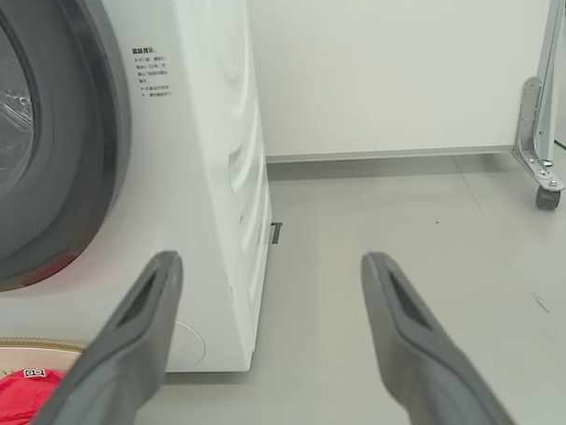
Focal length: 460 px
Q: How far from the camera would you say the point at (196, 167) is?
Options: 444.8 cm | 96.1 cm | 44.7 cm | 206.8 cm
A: 44.7 cm
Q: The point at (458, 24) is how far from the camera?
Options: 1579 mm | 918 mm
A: 918 mm
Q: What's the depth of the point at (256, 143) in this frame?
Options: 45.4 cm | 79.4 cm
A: 79.4 cm
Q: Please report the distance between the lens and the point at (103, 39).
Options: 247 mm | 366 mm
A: 366 mm
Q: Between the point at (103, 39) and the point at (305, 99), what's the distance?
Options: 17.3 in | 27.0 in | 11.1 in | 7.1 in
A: 27.0 in
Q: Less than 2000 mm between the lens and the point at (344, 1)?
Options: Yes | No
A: Yes
